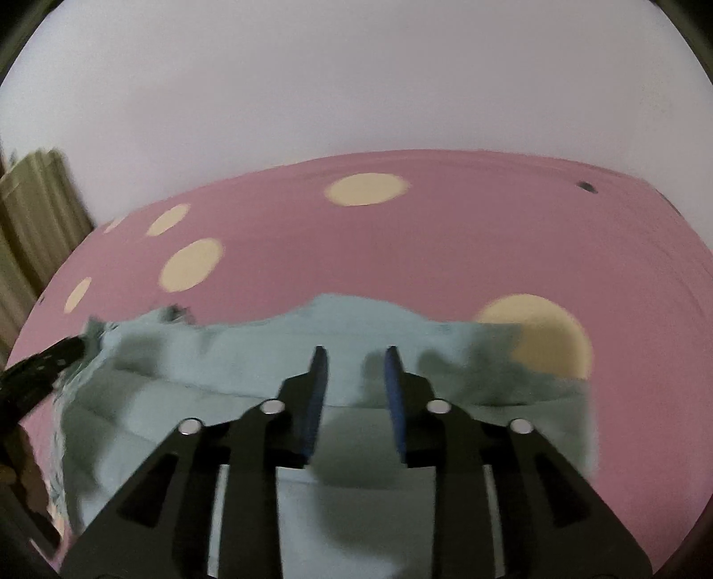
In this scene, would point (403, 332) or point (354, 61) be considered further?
point (354, 61)

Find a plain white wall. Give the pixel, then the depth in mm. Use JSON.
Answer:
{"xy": [357, 80], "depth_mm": 383}

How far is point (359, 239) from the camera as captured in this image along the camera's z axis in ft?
0.948

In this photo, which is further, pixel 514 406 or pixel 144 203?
pixel 144 203

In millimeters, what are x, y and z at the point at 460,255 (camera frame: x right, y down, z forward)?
(101, -33, 250)

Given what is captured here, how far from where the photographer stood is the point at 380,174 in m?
0.388

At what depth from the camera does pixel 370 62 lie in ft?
1.161

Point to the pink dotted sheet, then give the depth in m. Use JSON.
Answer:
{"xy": [401, 232], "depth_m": 0.287}

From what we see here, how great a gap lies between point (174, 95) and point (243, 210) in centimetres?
37.0

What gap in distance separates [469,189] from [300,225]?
0.226m

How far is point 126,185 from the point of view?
559 mm

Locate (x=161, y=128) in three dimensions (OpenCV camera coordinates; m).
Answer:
(-0.450, -0.378, 0.448)

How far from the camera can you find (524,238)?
252 millimetres

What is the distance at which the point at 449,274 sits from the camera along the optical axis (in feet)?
0.778

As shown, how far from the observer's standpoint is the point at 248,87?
395 millimetres

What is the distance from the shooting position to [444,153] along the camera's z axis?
1.373 ft

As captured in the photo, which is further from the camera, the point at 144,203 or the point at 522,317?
the point at 144,203

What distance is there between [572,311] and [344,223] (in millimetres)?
256

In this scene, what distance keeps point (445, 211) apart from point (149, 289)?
398 millimetres
